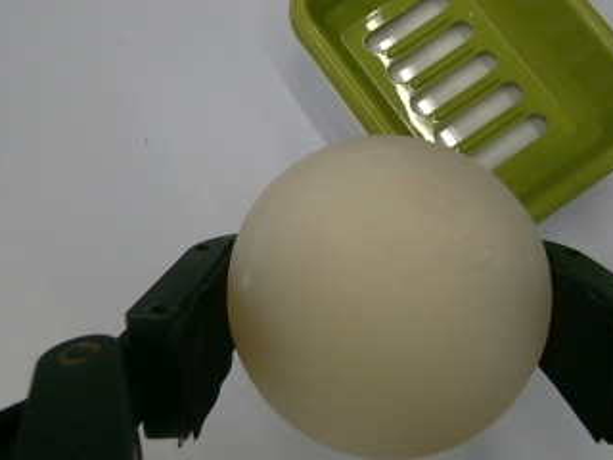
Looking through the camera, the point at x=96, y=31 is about 21.0 centimeters away.
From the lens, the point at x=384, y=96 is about 17.4 centimeters away.
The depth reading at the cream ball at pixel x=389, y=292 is 7.2 centimeters.
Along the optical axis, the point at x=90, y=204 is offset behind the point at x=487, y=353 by 12.7 centimeters.
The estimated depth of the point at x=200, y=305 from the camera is 7.4 centimeters.
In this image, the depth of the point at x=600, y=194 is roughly 16.8 centimeters.
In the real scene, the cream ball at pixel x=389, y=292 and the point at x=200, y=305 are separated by 3.3 centimeters, point to point.
